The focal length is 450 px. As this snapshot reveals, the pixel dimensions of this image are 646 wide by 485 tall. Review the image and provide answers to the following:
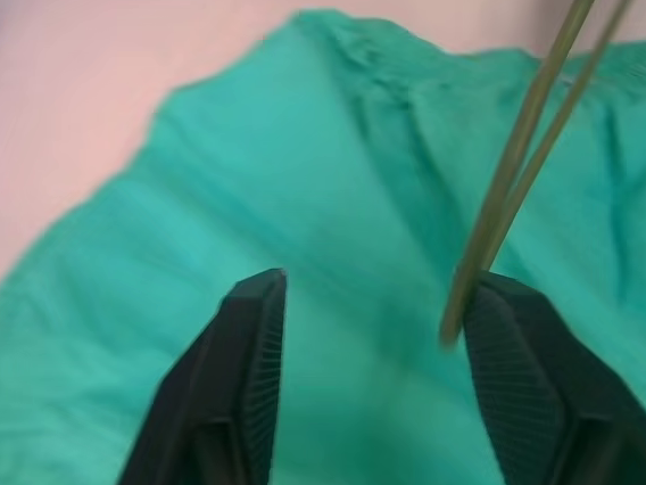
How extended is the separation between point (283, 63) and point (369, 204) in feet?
0.36

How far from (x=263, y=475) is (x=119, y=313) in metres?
0.16

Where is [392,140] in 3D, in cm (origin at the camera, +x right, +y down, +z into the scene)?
(3.9, -5.7, 25.0)

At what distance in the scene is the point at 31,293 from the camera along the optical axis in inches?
8.52

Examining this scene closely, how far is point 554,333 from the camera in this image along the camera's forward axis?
6.9 centimetres

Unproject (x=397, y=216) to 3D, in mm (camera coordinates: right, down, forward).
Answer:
(36, -12, 217)

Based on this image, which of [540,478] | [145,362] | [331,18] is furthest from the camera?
[331,18]

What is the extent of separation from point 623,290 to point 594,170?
0.202 ft

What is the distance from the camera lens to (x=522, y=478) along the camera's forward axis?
2.70 inches

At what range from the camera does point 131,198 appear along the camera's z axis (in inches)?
9.75

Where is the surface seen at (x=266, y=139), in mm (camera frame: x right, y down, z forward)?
(-31, -57, 248)

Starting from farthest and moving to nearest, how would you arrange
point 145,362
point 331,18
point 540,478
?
point 331,18 > point 145,362 > point 540,478

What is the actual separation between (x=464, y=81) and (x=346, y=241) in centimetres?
12.3

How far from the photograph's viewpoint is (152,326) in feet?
0.68

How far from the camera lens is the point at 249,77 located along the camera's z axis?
0.882 feet

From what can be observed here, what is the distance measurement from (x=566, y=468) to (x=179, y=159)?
243 millimetres

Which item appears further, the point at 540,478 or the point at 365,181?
the point at 365,181

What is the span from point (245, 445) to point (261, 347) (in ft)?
0.05

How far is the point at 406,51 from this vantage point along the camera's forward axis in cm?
28.1

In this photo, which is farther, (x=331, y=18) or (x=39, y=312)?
(x=331, y=18)

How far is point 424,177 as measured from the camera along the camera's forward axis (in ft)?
0.77

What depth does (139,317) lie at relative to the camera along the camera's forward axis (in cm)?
20.9

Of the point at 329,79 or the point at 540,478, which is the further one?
the point at 329,79
